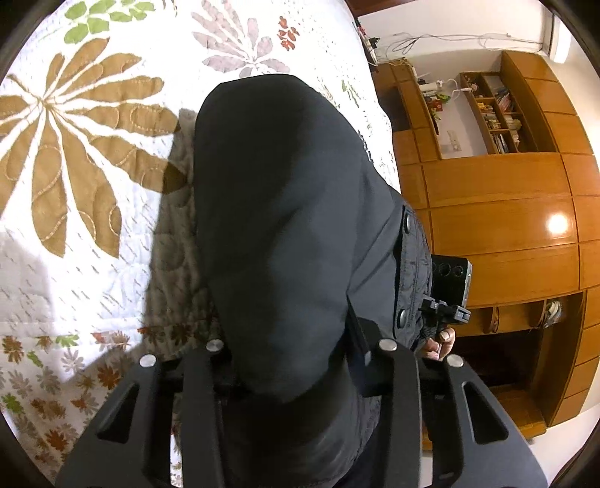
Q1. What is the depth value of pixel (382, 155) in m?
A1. approx. 0.540m

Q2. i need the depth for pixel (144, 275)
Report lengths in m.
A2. approx. 0.088m

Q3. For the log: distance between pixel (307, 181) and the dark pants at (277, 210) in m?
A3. approx. 0.017m

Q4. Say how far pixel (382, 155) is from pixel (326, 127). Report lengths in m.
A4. approx. 0.519m

